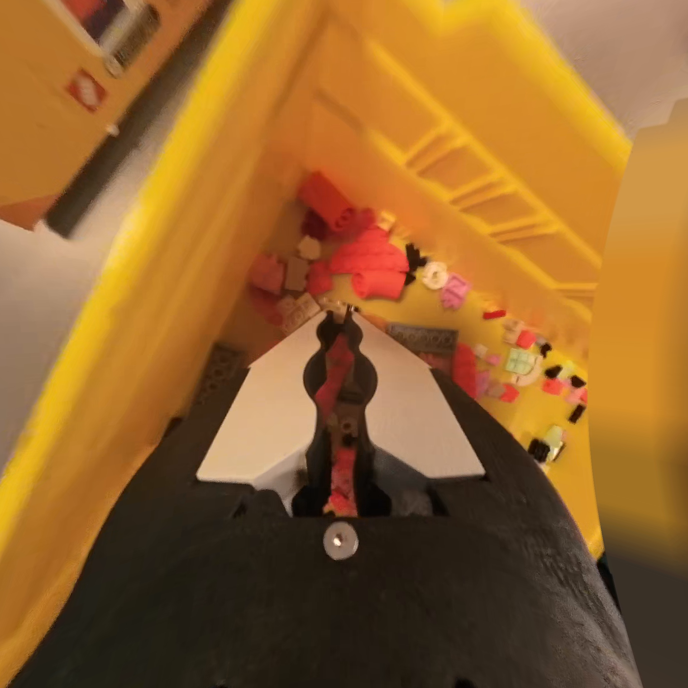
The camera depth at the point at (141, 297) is 6.2 centimeters.
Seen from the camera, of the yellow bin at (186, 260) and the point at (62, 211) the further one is the point at (62, 211).
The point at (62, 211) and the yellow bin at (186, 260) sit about 10.9 centimeters from each other.
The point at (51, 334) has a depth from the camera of 13.7 centimeters.
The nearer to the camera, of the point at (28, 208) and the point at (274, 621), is the point at (274, 621).
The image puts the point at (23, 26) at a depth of 8.5 centimeters.
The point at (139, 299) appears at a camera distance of 6.1 centimeters.
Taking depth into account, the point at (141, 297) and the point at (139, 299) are 0.1 centimeters apart.
